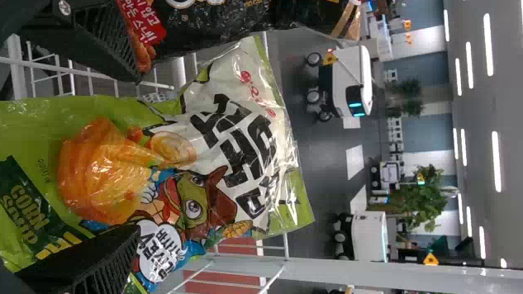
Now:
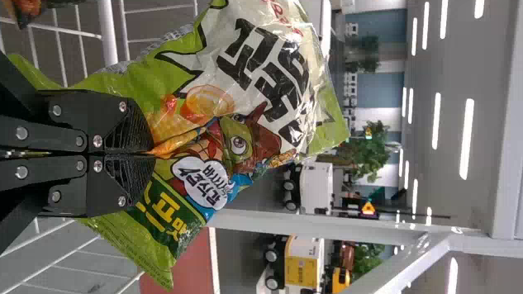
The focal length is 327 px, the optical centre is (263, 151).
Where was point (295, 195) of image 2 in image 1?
[347, 247]
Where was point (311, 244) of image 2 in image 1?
out of view
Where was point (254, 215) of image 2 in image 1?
[340, 264]
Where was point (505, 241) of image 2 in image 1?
out of view
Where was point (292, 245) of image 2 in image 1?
out of view
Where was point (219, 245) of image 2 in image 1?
out of view
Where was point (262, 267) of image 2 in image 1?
out of view
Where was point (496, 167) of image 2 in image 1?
out of view
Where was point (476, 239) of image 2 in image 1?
out of view
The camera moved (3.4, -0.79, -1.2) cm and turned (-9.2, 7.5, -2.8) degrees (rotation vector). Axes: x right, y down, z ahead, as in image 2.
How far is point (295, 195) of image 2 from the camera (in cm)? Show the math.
Same point in image 1: (347, 247)
Lens distortion: small
With the camera's turn undone = (347, 247) rotated by (9.2, -7.5, 2.8) degrees = (297, 193)
Disparity in x = 297 - 295 = 2 px, too small to triangulate
Depth by eye ≈ 473.7 cm
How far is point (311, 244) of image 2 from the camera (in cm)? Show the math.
Same point in image 1: out of view, so can't triangulate
Depth by eye ≈ 407.5 cm
